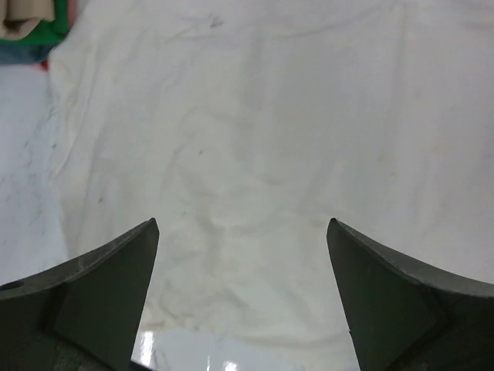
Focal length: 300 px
What is the fingertip distance to the cloth at pixel (242, 123)?
A. 22.5 centimetres
B. 38.7 centimetres
C. 66.5 centimetres
D. 114.6 centimetres
=> A.
